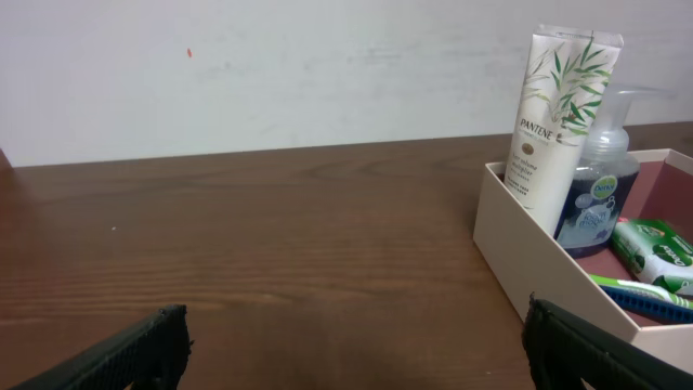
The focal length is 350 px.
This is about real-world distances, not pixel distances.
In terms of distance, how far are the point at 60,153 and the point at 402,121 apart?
0.585 m

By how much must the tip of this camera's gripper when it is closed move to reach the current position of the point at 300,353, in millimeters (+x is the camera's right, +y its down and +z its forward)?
(-37, 90, 179)

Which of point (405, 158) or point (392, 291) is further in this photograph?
point (405, 158)

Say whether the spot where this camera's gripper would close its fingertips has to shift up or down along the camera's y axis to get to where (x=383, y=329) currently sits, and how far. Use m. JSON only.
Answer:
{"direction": "down", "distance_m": 0.077}

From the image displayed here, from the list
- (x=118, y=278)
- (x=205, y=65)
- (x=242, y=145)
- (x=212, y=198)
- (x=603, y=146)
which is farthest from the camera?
(x=242, y=145)

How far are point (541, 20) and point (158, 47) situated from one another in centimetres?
57.6

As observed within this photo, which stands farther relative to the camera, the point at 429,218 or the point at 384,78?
the point at 384,78

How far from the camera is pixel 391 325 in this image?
11.55 inches

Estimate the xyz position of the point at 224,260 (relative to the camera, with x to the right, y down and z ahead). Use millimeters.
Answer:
(-132, 69, 373)

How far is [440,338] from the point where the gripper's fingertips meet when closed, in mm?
215

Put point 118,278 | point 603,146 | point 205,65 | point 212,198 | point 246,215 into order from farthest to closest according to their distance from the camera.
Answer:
1. point 205,65
2. point 212,198
3. point 246,215
4. point 118,278
5. point 603,146

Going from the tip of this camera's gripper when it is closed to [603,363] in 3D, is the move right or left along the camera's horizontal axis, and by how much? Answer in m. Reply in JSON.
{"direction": "right", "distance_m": 0.045}

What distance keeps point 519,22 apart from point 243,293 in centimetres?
54.0

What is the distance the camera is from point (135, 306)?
323mm

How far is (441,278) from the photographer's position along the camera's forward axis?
0.336 meters

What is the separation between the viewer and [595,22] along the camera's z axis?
0.534m

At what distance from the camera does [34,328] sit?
0.307 metres

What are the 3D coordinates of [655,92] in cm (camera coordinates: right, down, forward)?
(52.8, -17.8, 59.9)

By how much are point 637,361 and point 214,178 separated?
21.36 inches

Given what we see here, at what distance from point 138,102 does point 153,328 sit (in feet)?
1.927

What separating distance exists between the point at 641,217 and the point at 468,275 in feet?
0.696

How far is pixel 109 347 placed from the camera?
2.67 inches

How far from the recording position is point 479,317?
0.970 ft

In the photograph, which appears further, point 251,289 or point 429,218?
point 429,218

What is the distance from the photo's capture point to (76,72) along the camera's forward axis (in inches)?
20.71

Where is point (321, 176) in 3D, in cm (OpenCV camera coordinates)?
(-4.1, -2.9, 52.4)

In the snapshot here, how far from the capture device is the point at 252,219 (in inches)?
17.19
